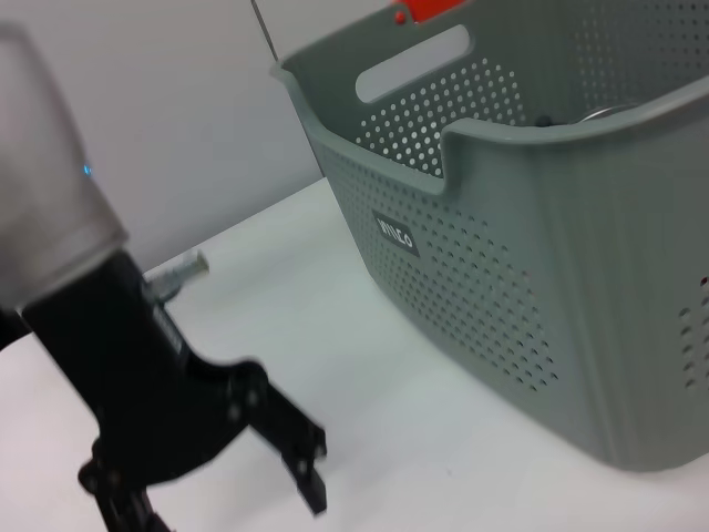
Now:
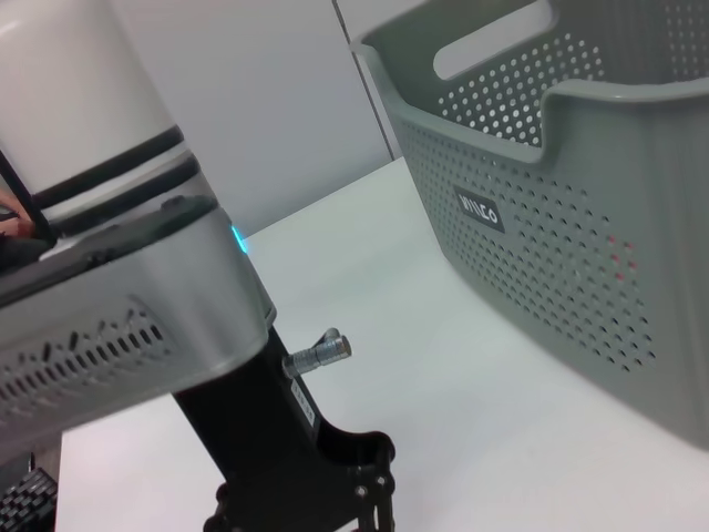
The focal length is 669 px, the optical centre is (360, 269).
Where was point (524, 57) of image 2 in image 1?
[443, 81]
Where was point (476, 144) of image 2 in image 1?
[388, 173]
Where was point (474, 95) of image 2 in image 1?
[396, 118]
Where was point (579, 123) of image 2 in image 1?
[476, 160]
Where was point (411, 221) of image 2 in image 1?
[339, 239]
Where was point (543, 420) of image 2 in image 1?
[459, 439]
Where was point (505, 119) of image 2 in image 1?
[427, 140]
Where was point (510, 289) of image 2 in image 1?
[427, 310]
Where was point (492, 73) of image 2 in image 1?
[413, 97]
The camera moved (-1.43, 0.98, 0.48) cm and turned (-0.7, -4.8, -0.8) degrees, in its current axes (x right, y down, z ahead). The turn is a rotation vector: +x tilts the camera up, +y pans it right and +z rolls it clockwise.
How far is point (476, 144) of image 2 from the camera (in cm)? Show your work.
In image 1: (388, 173)
Lens distortion: small
With the camera's turn undone = (388, 173) rotated by (0.7, 4.8, 0.8) degrees = (446, 165)
Shift in x = 446 - 476 = -30 px
Pixels from centre = 446 - 360 = 86 px
Depth = (focal length · move right - pixels from centre · move ahead) / shift = (669 · (-1.43) - 86 · 0.48) / (-30) = (-956.67 - 41.28) / (-30) = -997.95 / (-30) = 33.3 cm
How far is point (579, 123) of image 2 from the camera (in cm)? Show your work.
In image 1: (476, 160)
Lens distortion: small
With the camera's turn undone = (476, 160) rotated by (0.7, 4.8, 0.8) degrees = (537, 152)
Shift in x = 537 - 579 = -42 px
Pixels from centre = 537 - 360 = 177 px
Depth = (focal length · move right - pixels from centre · move ahead) / shift = (669 · (-1.43) - 177 · 0.48) / (-42) = (-956.67 - 84.96) / (-42) = -1041.63 / (-42) = 24.8 cm
